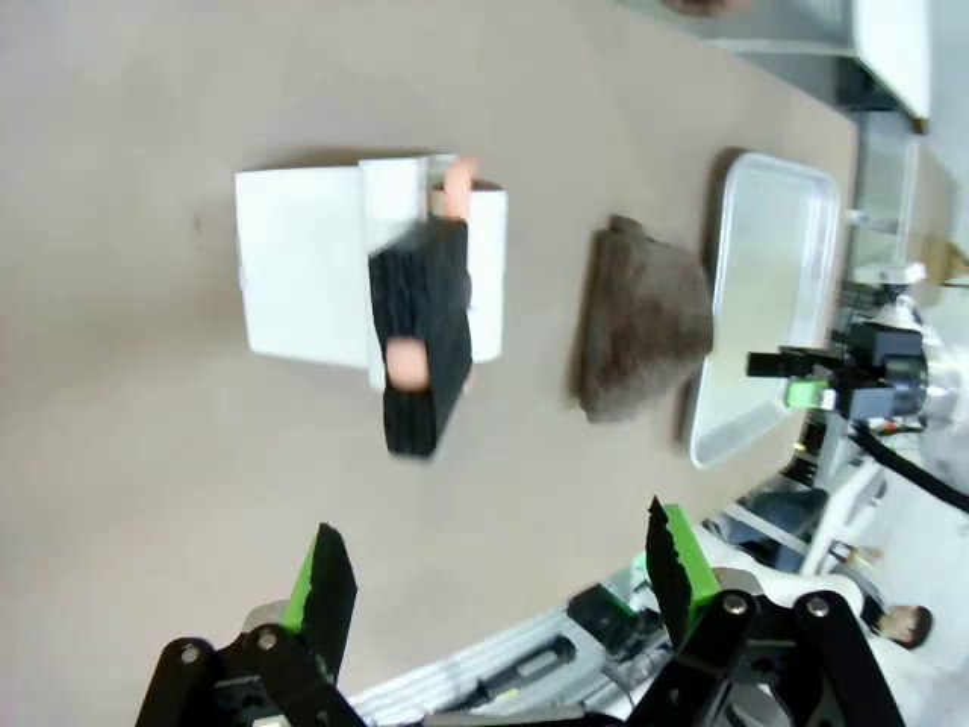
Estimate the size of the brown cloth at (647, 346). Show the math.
True size ≈ 14.4 cm
Edges: (642, 408), (657, 243)
Size in the image = √((657 - 642)² + (408 - 243)²) = 166 px
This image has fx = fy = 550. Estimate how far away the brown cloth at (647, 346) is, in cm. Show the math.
Distance from the camera = focal length · true size / size in the image = 550 · 14.4 / 166 = 47.7 cm
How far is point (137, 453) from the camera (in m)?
0.272
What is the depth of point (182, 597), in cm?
31.7
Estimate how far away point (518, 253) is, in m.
0.386
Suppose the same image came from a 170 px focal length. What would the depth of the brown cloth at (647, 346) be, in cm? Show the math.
Distance from the camera = focal length · true size / size in the image = 170 · 14.4 / 166 = 14.7 cm
